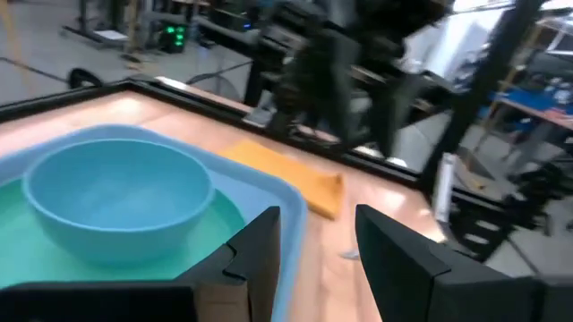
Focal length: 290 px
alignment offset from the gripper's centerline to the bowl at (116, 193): Left 19.7 cm; down 8.1 cm.
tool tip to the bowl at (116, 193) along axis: 18.4 cm.
